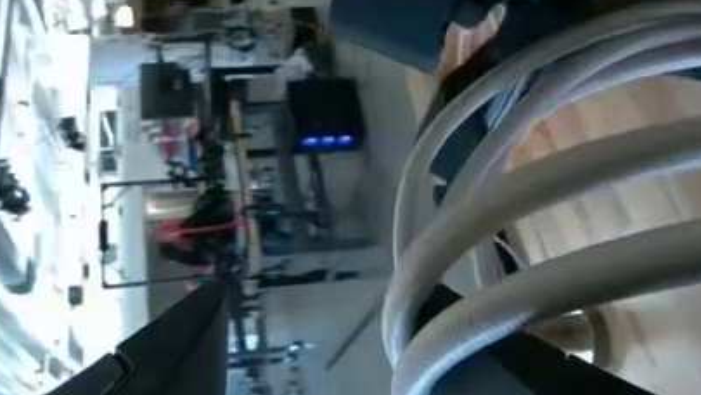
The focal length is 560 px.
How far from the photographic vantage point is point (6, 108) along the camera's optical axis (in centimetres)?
433.6

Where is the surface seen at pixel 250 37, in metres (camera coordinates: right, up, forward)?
(-0.812, 1.280, 4.457)

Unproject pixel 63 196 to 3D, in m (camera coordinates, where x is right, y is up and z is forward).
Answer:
(-2.610, 0.010, 4.821)

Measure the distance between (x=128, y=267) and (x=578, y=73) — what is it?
175.45 inches

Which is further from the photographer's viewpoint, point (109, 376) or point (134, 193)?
point (134, 193)

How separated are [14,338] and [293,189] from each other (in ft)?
8.51

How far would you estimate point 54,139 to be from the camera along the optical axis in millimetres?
4888

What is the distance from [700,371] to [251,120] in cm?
384.3

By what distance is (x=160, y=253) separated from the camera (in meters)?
4.23

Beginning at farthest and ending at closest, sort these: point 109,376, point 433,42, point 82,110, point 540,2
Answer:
point 82,110
point 540,2
point 433,42
point 109,376

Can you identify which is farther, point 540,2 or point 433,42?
point 540,2

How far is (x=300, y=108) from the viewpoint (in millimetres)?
3824

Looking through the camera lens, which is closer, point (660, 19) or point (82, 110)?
point (660, 19)

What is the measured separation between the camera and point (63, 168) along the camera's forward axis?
485.8 centimetres

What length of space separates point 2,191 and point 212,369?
5.03 metres

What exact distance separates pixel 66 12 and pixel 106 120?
3.232ft

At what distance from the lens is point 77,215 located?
4.77 meters

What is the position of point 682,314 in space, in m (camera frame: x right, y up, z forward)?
(0.273, -0.097, 0.494)

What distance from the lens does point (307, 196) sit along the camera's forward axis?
392.4 centimetres

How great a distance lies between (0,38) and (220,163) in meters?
2.21

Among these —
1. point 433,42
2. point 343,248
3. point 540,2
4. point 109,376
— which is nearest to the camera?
point 109,376

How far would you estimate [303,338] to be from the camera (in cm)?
469.7

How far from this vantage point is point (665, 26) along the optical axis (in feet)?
0.52
